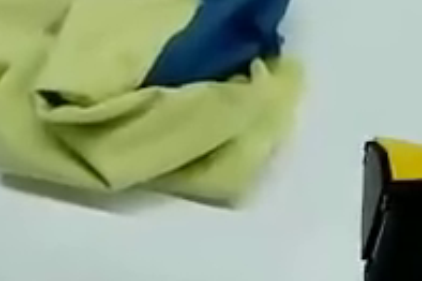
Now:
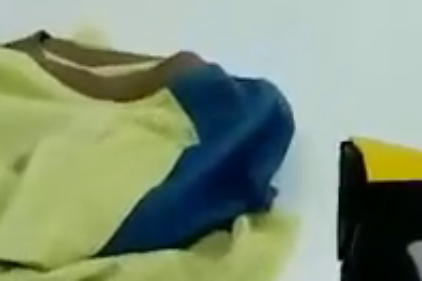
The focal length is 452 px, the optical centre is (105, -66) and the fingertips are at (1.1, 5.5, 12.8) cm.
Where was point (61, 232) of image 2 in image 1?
[101, 73]
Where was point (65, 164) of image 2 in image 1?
[97, 18]
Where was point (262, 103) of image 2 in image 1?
out of view
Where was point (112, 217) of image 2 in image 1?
[146, 56]
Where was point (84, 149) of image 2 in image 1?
[113, 5]
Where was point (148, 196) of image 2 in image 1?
[175, 38]
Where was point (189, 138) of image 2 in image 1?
[200, 1]
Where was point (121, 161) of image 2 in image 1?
[146, 15]
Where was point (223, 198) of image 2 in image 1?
[239, 41]
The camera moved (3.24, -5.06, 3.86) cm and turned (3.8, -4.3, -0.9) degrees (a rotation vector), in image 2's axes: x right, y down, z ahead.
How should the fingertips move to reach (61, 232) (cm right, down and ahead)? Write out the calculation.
Match in image 1: (101, 73)
Lens distortion: too large to triangulate
Depth ≈ 16.2 cm
Right of the camera ≈ -1.9 cm
Down from the camera ≈ 12.7 cm
From the fingertips = (right, down, depth) − fingertips = (-1.9, 12.7, 16.2) − (1.1, 5.5, 12.8) = (-3.0, 7.2, 3.4) cm
Would the fingertips close on that exact spot? no
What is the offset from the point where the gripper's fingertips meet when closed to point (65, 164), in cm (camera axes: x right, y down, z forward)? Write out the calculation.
Match in image 1: (97, 18)
Lens distortion: too large to triangulate
Depth ≈ 19.2 cm
Right of the camera ≈ -1.9 cm
Down from the camera ≈ 10.8 cm
From the fingertips = (right, down, depth) − fingertips = (-1.9, 10.8, 19.2) − (1.1, 5.5, 12.8) = (-3.0, 5.3, 6.4) cm
Would the fingertips close on that exact spot? no
